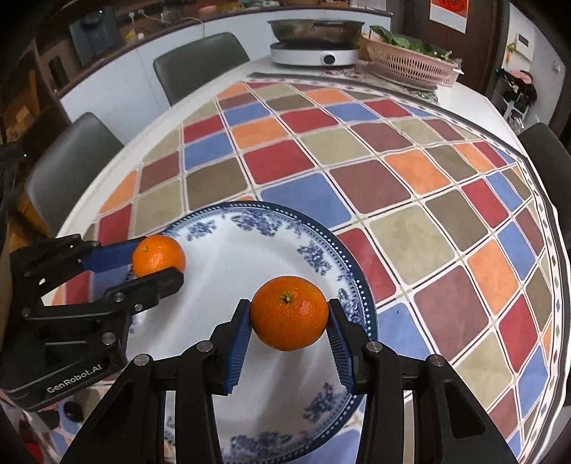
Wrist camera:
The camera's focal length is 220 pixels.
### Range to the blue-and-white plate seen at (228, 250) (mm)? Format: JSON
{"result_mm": 183}

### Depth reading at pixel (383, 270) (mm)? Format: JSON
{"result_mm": 168}

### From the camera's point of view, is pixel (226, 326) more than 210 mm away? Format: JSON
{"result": false}

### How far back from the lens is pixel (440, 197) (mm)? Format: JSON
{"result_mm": 200}

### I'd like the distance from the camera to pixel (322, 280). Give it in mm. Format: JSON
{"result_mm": 160}

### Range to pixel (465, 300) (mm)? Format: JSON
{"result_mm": 145}

